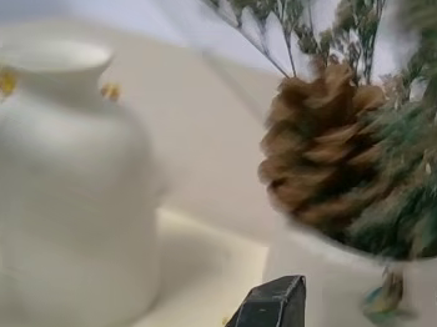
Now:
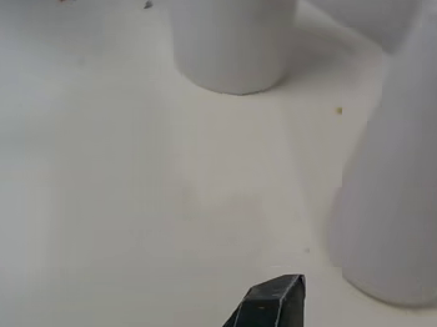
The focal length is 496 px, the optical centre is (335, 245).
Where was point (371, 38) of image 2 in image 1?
[245, 233]
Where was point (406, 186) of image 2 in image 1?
out of view
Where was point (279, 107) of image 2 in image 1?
out of view
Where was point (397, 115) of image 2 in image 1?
out of view
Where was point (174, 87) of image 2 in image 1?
out of view
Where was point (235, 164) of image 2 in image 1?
out of view
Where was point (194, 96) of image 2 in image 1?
out of view
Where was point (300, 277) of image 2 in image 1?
on the gripper
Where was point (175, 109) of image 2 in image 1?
out of view
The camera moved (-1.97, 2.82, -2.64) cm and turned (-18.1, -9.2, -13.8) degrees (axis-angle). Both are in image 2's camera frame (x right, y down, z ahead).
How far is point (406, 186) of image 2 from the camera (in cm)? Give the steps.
In image 1: out of view, so can't triangulate
Depth by eye ≈ 19.3 cm
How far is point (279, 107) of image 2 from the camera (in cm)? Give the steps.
In image 1: out of view, so can't triangulate
Depth by eye ≈ 32.0 cm
